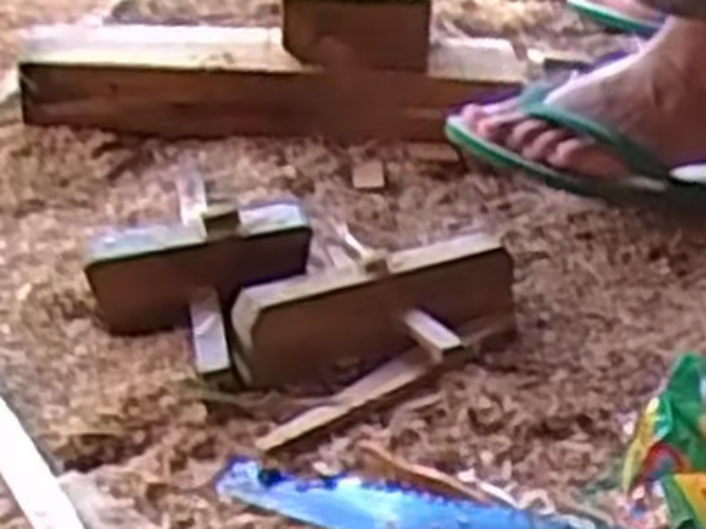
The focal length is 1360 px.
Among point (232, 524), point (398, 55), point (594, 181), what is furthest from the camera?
point (398, 55)

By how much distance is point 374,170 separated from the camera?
3.499 ft

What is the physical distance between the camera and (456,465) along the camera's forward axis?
0.785 m

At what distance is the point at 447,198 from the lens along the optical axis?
104.4cm

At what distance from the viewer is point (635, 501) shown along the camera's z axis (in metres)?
0.767

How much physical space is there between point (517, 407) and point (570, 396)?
4.4cm

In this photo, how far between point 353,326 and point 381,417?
0.078 m

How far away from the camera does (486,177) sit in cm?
105.3

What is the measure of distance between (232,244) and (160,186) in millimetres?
175

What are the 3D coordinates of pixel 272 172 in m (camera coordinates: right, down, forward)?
(-0.062, -0.071, 1.050)

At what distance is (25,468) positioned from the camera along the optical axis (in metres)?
0.765

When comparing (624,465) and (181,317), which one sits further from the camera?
(181,317)

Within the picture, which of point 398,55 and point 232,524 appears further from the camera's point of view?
point 398,55

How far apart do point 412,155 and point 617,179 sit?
0.166 metres

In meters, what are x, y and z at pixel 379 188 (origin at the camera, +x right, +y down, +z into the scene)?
(0.021, -0.059, 1.057)

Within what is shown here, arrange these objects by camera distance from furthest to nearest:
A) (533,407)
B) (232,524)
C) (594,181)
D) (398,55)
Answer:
(398,55) > (594,181) > (533,407) > (232,524)

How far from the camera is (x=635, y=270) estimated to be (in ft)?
3.204

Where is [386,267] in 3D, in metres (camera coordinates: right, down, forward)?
(0.021, 0.002, 0.869)

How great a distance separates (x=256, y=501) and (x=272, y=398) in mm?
82

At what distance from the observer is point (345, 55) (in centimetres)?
108.4

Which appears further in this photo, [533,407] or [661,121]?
[661,121]

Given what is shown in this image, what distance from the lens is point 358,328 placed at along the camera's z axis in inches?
34.02

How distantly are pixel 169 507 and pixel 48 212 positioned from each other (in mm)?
335
